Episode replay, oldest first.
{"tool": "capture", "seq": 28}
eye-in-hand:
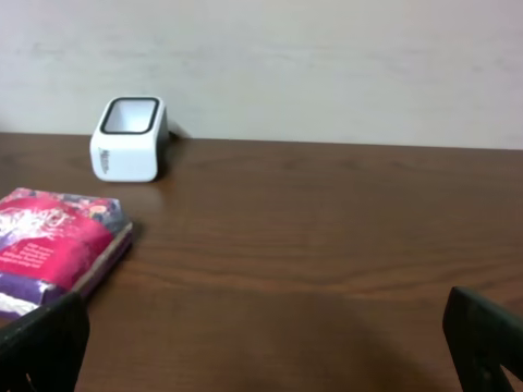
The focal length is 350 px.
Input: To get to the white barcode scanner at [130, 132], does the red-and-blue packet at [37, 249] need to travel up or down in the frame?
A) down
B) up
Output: B
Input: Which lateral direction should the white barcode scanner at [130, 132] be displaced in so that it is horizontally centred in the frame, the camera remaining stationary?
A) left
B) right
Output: B
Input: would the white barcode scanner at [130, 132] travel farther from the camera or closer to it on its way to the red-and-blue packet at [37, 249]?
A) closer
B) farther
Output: A
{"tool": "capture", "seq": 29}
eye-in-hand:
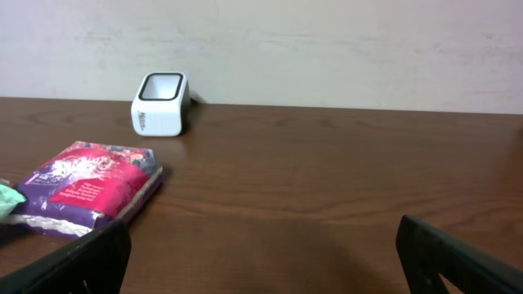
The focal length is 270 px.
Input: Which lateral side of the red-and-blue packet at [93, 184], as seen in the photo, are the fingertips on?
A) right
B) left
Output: A
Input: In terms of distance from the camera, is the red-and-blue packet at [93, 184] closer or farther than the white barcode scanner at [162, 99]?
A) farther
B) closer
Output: B
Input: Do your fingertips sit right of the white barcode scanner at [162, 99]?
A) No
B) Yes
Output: B
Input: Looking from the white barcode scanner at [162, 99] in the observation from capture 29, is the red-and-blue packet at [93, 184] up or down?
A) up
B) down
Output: B
